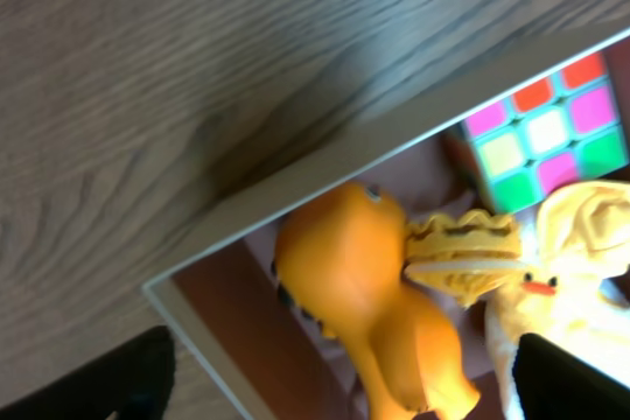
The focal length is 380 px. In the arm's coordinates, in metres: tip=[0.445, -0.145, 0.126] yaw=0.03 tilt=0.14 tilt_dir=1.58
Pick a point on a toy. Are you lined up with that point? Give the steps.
Toy: pixel (341, 238)
Spot straight below the gripper: (344, 237)
Error right in the image ≈ -0.001 m
Error up in the image ≈ -0.001 m
Image right, in the arm's axes = (cos(yaw), sin(yaw)) = (cos(0.03), sin(0.03)) = (1.000, 0.030)
Image up, in the arm's axes = (-sin(yaw), cos(yaw)) = (-0.030, 1.000)
Move = error right × image right + error up × image up = -0.001 × (1.000, 0.030) + (-0.001) × (-0.030, 1.000) = (-0.001, -0.001) m
Target = tip + move = (0.445, -0.145) + (-0.001, -0.001) = (0.444, -0.146) m
Length of the move = √((-0.001)² + (-0.001)²) = 0.001 m
Lined up (within 0.02 m)? 0.001 < 0.02, so yes
